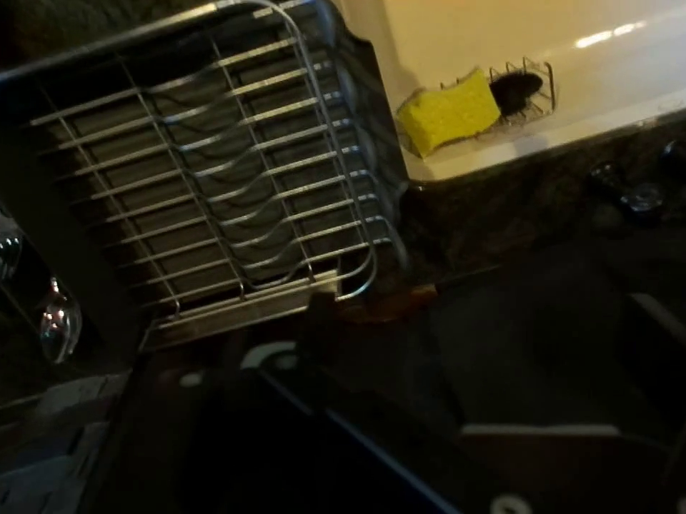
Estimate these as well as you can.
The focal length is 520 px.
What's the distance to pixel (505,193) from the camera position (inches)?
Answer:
It's roughly 26.2 inches from the lens.
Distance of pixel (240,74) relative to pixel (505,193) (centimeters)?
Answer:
About 35.4 centimeters apart.
